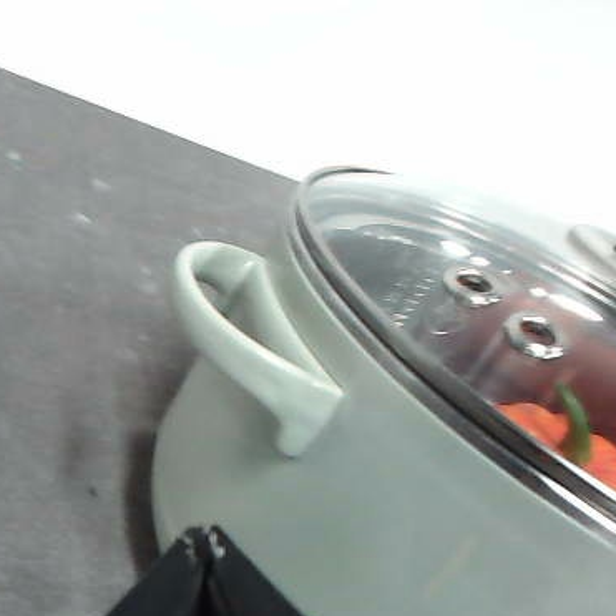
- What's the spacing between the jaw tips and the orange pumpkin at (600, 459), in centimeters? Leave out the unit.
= 20.4
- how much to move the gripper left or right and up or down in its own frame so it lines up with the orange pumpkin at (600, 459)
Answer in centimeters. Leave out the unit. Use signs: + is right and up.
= [14.5, -4.5]
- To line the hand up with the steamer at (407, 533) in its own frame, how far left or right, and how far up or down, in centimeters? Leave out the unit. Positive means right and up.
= [5.1, -2.5]
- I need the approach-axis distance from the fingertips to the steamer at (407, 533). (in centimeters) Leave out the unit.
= 4.8
